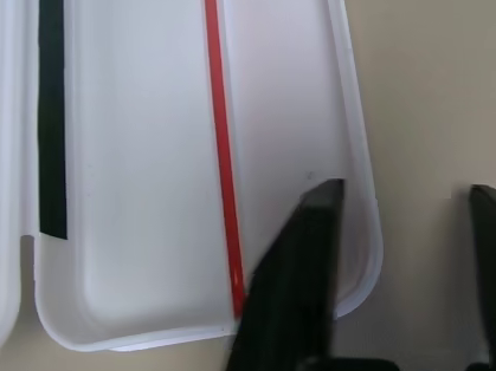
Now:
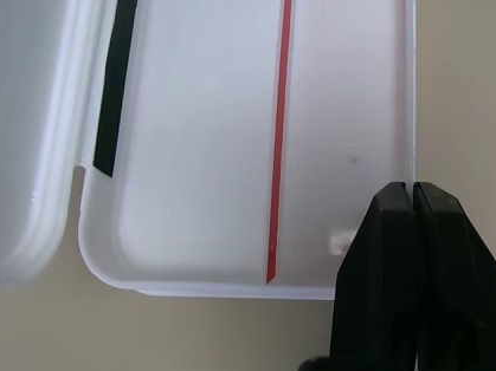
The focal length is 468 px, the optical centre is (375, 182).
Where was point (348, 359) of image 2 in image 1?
on the gripper
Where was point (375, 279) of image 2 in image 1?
on the gripper
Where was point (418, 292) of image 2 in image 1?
on the gripper
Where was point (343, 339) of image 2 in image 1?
on the gripper
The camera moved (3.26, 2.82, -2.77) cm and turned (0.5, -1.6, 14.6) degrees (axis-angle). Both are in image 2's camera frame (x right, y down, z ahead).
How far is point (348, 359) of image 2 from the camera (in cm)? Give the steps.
Same point in image 1: it moves with the camera, so can't triangulate
Depth by eye ~ 6.4 cm
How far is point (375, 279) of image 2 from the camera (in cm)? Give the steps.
Same point in image 1: it moves with the camera, so can't triangulate
Depth by eye ~ 8.2 cm
